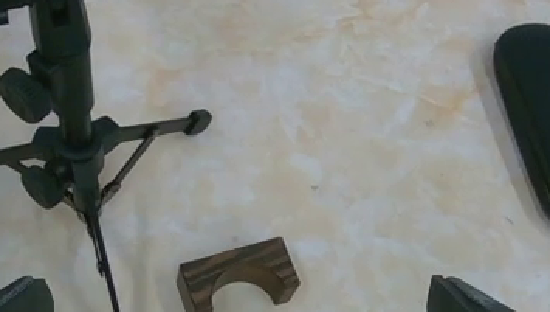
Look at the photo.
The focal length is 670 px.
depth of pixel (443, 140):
46.5 centimeters
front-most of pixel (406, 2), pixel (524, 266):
Pixel (524, 266)
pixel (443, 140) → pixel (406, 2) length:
12.3 centimeters
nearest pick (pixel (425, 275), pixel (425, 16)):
Pixel (425, 275)
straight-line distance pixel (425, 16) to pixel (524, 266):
20.3 centimeters
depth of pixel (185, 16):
47.9 centimeters
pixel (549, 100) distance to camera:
45.7 centimeters
